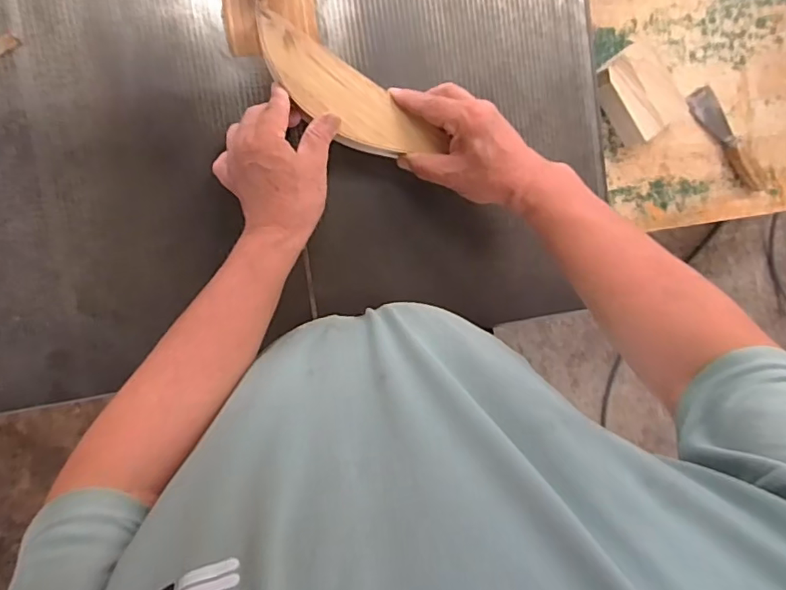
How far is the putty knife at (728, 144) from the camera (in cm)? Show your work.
Edges: (695, 89), (758, 191)
Actual size across the view: about 16.1 cm
Size in pixels = sqrt((758 - 695)^2 + (191 - 89)^2) = 120 px
Focal length: about 530 px
Depth = focal length * actual size / size in pixels = 530 * 16.1 / 120 = 71.1 cm
